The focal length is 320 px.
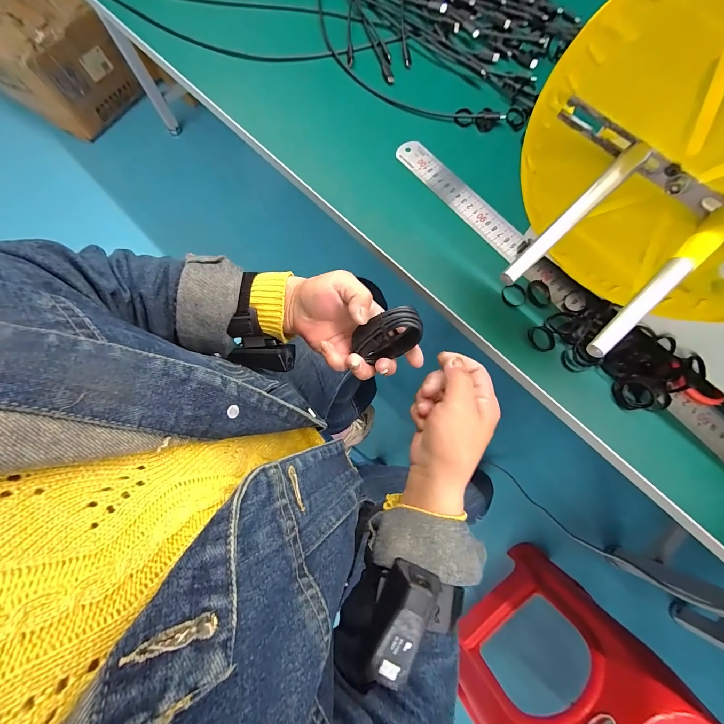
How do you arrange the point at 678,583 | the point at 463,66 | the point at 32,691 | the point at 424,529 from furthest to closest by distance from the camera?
the point at 678,583 → the point at 463,66 → the point at 424,529 → the point at 32,691

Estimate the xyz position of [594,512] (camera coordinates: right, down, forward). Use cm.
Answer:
(64.8, 42.0, 87.9)

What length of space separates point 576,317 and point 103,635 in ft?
1.34

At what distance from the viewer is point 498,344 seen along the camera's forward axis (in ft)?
1.12

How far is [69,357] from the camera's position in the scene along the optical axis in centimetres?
13.3

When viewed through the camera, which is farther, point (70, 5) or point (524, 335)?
point (70, 5)

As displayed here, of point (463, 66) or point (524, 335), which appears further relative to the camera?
point (463, 66)

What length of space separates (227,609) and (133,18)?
782mm

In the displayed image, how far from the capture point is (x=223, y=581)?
0.12 metres

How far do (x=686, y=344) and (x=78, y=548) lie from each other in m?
0.45

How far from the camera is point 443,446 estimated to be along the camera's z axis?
23.4cm

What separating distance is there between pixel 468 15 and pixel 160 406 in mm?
667

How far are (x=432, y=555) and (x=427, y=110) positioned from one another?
0.51 metres

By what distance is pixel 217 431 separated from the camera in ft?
0.60

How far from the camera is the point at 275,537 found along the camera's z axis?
17.0 cm

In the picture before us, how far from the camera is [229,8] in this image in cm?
49.6

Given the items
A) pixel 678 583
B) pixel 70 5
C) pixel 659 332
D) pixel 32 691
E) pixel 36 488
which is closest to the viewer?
pixel 32 691

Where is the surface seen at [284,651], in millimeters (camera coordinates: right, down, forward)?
(-36, 136, 148)

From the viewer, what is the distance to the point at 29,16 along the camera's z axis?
1200 millimetres

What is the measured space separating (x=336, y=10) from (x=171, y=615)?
0.72m

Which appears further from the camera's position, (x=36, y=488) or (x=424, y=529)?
(x=424, y=529)

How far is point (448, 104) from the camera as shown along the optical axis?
1.371ft

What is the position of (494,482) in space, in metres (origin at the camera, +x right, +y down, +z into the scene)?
(0.419, 0.380, 0.997)
